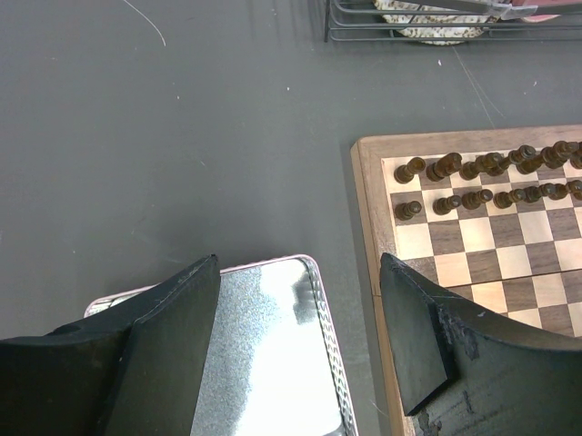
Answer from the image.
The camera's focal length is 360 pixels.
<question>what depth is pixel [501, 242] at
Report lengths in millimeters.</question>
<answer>322</answer>
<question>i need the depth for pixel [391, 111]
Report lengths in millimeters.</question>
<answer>359</answer>
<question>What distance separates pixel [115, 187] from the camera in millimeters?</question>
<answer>310</answer>
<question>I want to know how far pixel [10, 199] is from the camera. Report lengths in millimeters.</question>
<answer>297</answer>
